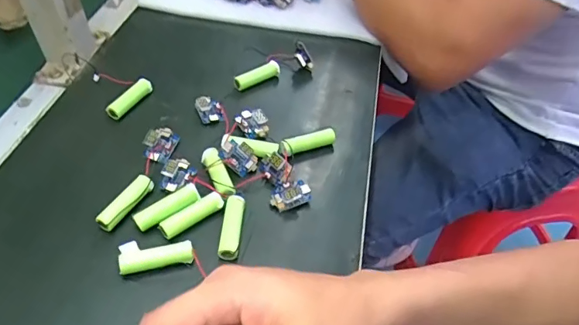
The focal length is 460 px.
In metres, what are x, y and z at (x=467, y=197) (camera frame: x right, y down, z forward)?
(0.263, 0.052, 0.672)

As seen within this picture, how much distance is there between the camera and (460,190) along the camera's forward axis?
654mm

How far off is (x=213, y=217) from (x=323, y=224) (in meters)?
0.09

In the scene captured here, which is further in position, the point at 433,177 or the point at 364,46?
the point at 433,177

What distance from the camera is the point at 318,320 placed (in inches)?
8.59

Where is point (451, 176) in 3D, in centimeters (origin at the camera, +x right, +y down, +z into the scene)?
(23.1, 1.9, 65.0)

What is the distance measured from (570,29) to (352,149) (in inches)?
14.37

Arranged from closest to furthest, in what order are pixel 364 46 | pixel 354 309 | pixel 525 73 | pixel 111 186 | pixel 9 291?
pixel 354 309
pixel 9 291
pixel 111 186
pixel 364 46
pixel 525 73

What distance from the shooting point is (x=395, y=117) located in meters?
1.49

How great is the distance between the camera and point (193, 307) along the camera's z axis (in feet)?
0.69

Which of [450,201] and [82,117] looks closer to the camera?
[82,117]

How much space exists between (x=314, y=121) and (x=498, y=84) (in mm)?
376

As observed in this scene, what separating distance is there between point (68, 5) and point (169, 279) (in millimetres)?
292

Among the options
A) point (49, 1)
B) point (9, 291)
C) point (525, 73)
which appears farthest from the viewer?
point (525, 73)

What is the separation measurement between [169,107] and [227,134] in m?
0.08

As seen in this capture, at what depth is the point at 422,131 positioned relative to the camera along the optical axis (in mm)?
695

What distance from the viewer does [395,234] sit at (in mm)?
670

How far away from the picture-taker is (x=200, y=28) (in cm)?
54.4

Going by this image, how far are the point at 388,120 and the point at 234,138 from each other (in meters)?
1.18

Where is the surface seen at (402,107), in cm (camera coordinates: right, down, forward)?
(35.2, -17.2, 141.8)

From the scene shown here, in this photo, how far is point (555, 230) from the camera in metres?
0.96

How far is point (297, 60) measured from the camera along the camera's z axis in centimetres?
48.7

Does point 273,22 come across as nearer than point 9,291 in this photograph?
No
